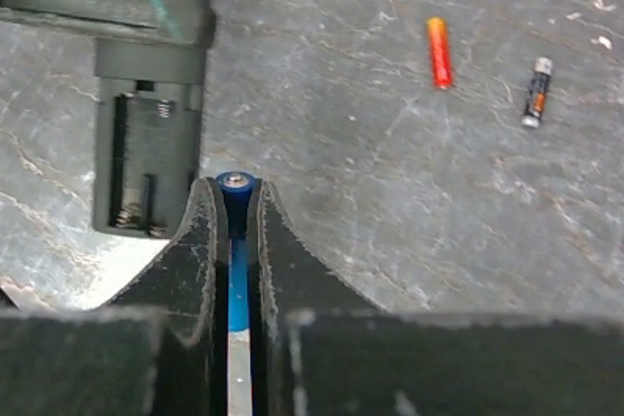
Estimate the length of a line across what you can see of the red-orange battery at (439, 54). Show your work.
Real span ≈ 4.4 cm
Edges: (435, 17), (443, 87)
Apparent span = √((443 − 435)² + (87 − 17)²) = 70 px
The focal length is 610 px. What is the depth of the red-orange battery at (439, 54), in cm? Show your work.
Depth = focal length × real span / apparent span = 610 × 4.4 / 70 = 38.3 cm
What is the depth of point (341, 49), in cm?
38.1
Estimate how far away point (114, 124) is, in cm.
21.1
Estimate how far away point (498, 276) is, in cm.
33.4
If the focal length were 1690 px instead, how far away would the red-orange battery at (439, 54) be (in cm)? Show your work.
Depth = focal length × real span / apparent span = 1690 × 4.4 / 70 = 106.2 cm
